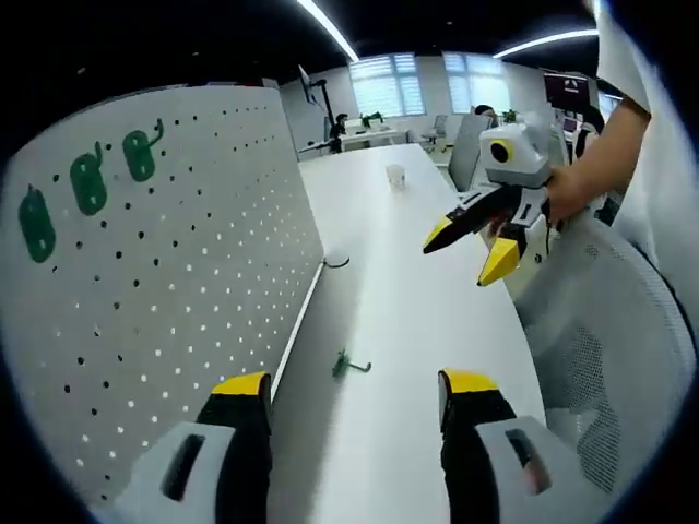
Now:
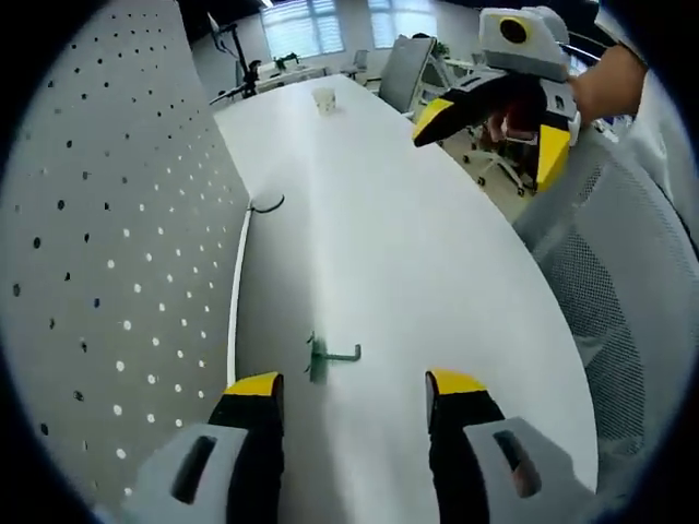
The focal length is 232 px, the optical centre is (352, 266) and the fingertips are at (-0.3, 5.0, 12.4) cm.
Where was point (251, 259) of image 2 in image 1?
[315, 302]
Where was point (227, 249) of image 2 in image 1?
[298, 289]
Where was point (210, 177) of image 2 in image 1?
[291, 229]
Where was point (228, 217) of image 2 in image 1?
[304, 264]
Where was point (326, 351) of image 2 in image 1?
[349, 361]
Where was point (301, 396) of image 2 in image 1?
[323, 390]
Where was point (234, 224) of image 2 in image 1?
[307, 271]
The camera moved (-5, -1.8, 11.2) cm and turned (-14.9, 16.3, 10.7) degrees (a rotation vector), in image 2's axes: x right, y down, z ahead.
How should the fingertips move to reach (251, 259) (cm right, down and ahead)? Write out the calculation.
In image 1: (315, 302)
Lens distortion: too large to triangulate
Estimated depth ≈ 27.0 cm
Right of the camera ≈ -12.6 cm
Down from the camera ≈ -0.9 cm
Offset = (right, down, depth) - fingertips = (-12.6, -0.9, 27.0) - (-0.3, 5.0, 12.4) = (-12.3, -5.9, 14.6) cm
Would the fingertips close on that exact spot? no
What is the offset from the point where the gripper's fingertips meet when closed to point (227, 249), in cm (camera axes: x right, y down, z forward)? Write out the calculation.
In image 1: (298, 289)
Lens distortion: too large to triangulate
Estimated depth ≈ 24.1 cm
Right of the camera ≈ -14.5 cm
Down from the camera ≈ -2.0 cm
Offset = (right, down, depth) - fingertips = (-14.5, -2.0, 24.1) - (-0.3, 5.0, 12.4) = (-14.2, -7.0, 11.7) cm
Would the fingertips close on that exact spot? no
